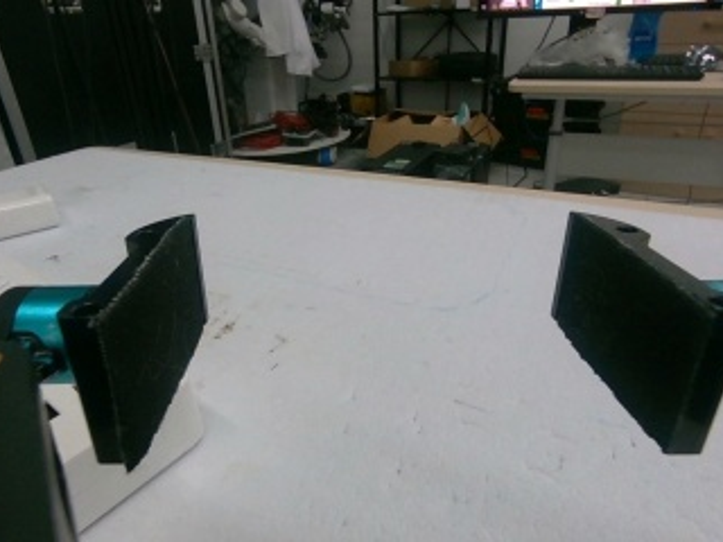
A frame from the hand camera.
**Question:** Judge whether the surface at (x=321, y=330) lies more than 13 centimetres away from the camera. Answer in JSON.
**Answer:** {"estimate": true}

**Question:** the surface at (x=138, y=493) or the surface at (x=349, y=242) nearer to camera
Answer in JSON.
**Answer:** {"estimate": "surface at (x=138, y=493)"}

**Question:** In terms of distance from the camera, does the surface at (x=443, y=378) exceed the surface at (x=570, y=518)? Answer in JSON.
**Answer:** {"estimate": true}

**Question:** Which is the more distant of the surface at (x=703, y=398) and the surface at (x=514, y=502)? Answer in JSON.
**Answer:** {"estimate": "surface at (x=514, y=502)"}

